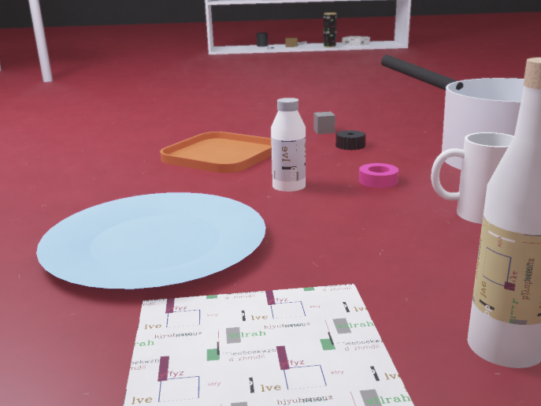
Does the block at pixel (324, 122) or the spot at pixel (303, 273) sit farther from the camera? The block at pixel (324, 122).
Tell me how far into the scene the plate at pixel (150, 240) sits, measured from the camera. Approx. 0.665 meters.
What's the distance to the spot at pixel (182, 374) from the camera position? Approx. 0.444 meters.
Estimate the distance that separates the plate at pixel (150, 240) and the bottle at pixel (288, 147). Approx. 0.243 meters.
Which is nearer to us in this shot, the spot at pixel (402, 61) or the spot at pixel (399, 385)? The spot at pixel (399, 385).
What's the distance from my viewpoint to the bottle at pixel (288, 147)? Approx. 0.793 meters.
